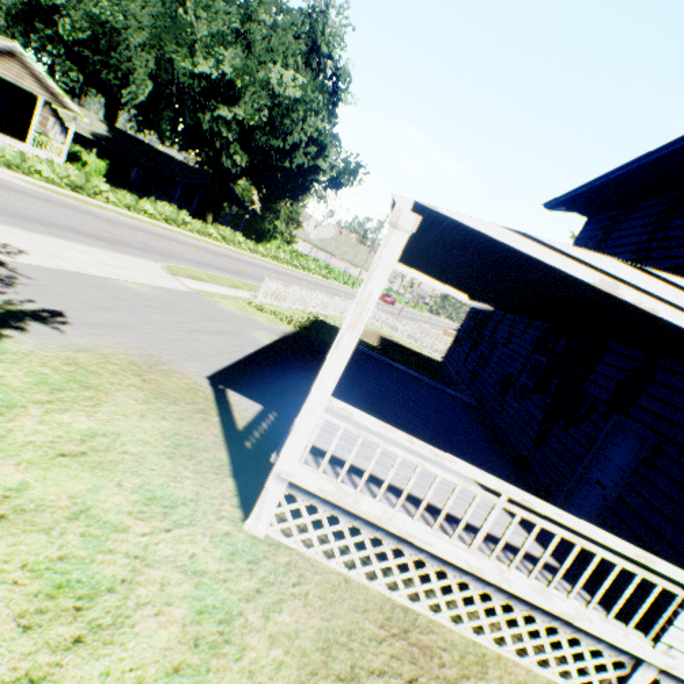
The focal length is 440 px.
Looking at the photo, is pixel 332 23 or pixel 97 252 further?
pixel 332 23

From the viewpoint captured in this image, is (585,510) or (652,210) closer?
(585,510)

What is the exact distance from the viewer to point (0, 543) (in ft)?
12.5

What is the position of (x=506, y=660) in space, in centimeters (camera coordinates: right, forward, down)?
(206, 537, 399)

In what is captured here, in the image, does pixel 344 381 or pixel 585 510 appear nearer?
pixel 585 510

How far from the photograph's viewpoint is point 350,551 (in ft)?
19.7

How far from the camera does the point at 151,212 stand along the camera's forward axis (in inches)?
1252

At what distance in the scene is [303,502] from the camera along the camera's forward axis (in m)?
5.45

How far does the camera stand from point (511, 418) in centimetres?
1211

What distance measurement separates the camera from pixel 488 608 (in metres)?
6.22

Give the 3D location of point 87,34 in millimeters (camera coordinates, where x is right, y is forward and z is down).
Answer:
(-28287, 48902, -34113)

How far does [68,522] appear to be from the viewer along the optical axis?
4.34 meters

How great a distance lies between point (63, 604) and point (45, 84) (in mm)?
37697

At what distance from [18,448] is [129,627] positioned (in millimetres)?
2669

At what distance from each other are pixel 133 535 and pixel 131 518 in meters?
0.25

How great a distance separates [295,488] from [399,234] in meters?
3.32

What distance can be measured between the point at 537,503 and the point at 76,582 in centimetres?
486

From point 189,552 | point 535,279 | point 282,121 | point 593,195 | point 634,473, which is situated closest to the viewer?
point 189,552

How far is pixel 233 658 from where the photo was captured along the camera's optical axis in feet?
12.4

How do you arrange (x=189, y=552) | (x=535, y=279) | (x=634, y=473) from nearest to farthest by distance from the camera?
(x=189, y=552) → (x=535, y=279) → (x=634, y=473)

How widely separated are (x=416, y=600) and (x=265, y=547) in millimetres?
2144

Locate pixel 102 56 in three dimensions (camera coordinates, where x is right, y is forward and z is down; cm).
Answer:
(-2743, 5035, -3265)

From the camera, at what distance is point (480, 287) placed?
1165 cm
